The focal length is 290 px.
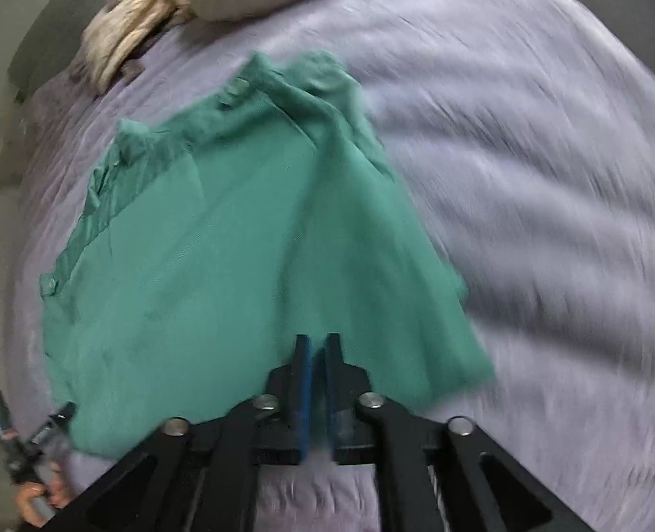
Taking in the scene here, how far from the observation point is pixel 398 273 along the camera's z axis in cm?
13.7

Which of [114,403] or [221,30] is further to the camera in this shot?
[221,30]

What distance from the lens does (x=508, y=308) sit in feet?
0.429

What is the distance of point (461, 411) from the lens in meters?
0.127

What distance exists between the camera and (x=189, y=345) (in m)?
0.167

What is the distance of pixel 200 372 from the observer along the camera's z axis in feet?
0.525

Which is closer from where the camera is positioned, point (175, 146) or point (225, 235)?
point (225, 235)

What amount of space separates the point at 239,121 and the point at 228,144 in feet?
0.063

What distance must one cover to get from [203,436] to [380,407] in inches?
2.02

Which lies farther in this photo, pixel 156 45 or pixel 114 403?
pixel 156 45

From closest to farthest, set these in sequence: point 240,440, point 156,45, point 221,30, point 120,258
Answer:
1. point 240,440
2. point 120,258
3. point 221,30
4. point 156,45

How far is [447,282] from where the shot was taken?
134mm

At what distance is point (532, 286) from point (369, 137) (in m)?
0.126

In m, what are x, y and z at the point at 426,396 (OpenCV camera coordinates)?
(0.047, 0.062, 0.123)

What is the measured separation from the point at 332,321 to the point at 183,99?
0.311 m

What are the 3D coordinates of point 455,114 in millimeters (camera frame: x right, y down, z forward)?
(83, -97, 157)

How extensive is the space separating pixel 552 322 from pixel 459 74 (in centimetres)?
17.0

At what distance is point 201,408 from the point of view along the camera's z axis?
0.506 feet

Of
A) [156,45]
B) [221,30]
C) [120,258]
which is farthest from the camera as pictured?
[156,45]

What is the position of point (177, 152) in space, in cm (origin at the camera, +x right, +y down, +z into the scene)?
(-12.9, -9.9, 21.7)

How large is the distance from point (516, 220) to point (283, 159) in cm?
14.6

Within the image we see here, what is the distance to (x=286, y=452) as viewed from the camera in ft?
0.216

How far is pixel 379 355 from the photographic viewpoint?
13.1 cm
